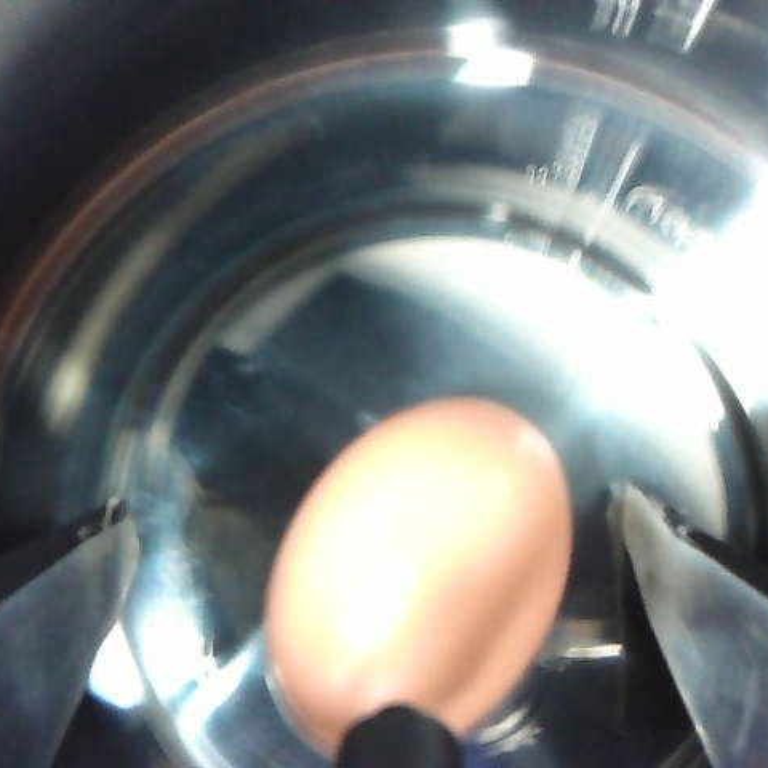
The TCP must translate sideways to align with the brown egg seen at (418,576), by 0.4cm right.
